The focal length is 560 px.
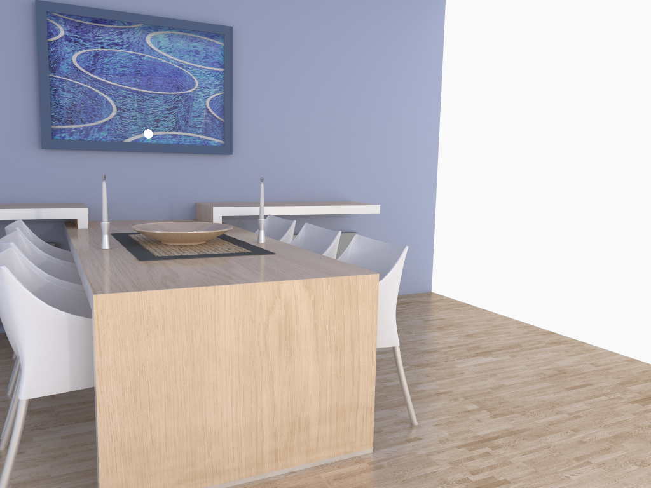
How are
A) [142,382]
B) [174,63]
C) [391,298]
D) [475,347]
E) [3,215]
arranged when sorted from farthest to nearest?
[174,63]
[475,347]
[3,215]
[391,298]
[142,382]

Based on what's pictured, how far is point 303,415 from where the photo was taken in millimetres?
2061

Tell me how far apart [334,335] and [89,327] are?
2.76ft

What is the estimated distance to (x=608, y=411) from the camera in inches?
105

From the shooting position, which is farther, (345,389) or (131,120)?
(131,120)

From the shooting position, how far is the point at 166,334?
5.89 feet

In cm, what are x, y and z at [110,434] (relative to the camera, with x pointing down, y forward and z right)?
(60, 176, -67)

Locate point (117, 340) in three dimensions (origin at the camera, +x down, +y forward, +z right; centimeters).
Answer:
(30, 173, -64)

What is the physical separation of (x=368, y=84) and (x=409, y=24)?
2.13ft

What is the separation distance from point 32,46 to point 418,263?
11.2ft

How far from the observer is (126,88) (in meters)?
3.75

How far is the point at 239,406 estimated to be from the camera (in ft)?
6.37

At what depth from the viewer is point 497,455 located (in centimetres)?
223

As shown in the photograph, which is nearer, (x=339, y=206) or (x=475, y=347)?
(x=475, y=347)

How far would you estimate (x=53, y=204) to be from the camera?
11.7ft

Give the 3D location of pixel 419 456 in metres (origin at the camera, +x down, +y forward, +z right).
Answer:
(0.83, 2.20, 0.37)

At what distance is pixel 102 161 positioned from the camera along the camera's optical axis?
150 inches

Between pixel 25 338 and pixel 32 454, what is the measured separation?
0.66m

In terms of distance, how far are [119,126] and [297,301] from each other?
7.88 ft

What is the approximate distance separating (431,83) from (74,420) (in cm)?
386

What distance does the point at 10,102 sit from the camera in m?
3.53

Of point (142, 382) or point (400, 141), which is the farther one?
point (400, 141)

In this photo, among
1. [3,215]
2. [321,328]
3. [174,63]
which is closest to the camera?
[321,328]
